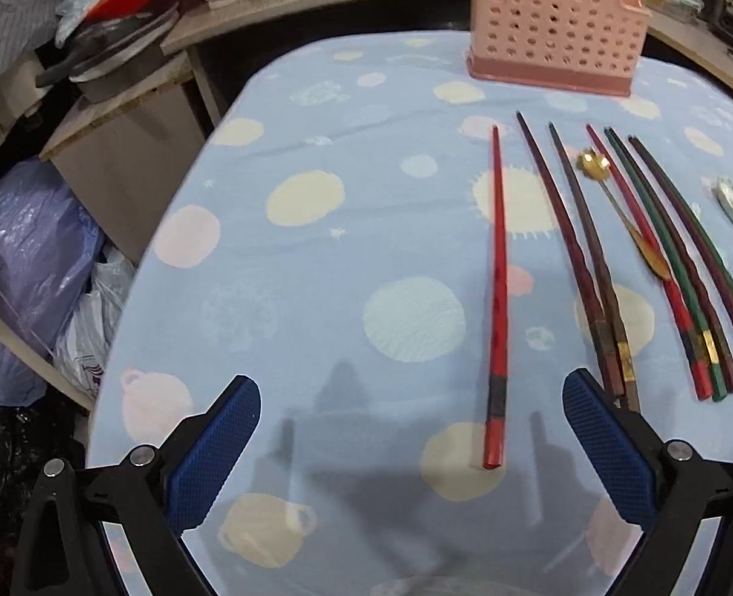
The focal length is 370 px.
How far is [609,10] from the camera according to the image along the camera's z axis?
0.208 m

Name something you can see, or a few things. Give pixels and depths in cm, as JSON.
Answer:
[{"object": "small gold metal spoon", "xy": [626, 212], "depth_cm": 19.5}, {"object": "lone red lacquered chopstick", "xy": [497, 297], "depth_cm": 17.3}, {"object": "perforated pink plastic utensil holder", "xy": [557, 24], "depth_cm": 23.8}, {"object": "planet-print blue tabletop", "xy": [312, 260], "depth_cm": 20.3}]

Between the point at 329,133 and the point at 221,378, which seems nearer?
the point at 221,378

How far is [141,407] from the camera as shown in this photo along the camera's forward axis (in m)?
0.162

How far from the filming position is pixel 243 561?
0.402ft

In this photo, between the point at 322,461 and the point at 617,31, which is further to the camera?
the point at 617,31

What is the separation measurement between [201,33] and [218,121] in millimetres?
186

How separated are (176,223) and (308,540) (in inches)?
8.03

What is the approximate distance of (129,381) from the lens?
16.9cm

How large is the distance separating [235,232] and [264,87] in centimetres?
22.0

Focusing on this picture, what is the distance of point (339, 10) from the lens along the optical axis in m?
0.465

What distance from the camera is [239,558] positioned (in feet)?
0.405

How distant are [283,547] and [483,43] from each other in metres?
0.397

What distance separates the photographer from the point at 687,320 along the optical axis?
0.144 metres

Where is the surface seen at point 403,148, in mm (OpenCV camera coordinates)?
(25, -107, 250)

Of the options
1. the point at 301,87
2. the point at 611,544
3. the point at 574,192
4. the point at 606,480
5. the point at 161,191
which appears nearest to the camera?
the point at 606,480

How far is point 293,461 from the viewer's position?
5.75 inches

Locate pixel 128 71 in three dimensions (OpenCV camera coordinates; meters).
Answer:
(-0.456, -0.393, 0.486)
